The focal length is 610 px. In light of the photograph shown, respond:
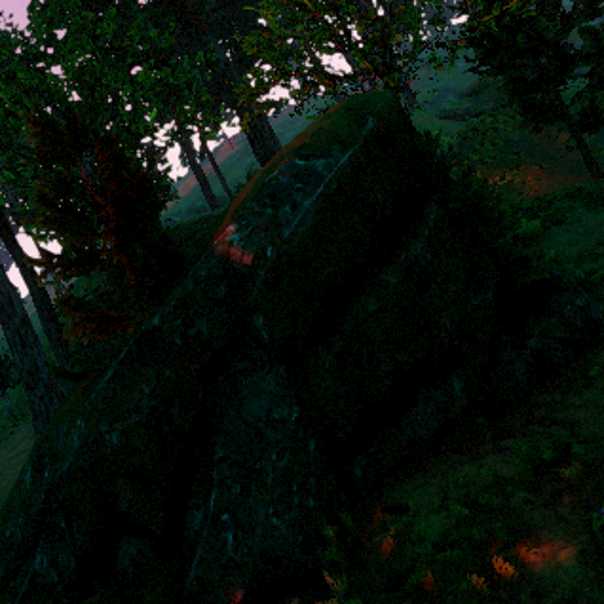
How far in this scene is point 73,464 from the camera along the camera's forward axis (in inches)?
295

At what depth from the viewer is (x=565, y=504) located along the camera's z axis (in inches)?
223

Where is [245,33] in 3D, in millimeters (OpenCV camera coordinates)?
(-5398, -24893, 54282)

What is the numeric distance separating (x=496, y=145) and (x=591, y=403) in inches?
1106

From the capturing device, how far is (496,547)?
5700 millimetres

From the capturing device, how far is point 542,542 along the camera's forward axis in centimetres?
544

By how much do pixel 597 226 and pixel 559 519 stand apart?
359 inches

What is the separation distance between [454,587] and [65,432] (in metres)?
5.06

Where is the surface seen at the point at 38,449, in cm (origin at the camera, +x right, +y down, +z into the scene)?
(-393, 218, 863)

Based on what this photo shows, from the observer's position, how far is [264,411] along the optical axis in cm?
702

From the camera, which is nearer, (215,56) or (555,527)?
(555,527)

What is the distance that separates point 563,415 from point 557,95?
24172 mm

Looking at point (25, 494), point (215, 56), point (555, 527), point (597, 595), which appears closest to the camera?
point (597, 595)

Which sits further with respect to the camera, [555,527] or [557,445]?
[557,445]

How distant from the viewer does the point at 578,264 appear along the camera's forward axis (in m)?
12.3

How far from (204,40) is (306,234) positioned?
26.5 m

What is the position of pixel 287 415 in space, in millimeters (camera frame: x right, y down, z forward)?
(-228, 1236, 7005)

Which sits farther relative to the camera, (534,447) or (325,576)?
(534,447)

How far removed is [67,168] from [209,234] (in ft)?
8.58

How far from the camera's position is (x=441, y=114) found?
168 feet

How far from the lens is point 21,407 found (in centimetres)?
4086

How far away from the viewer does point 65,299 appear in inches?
369

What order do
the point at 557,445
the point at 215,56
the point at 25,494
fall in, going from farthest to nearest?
the point at 215,56
the point at 25,494
the point at 557,445
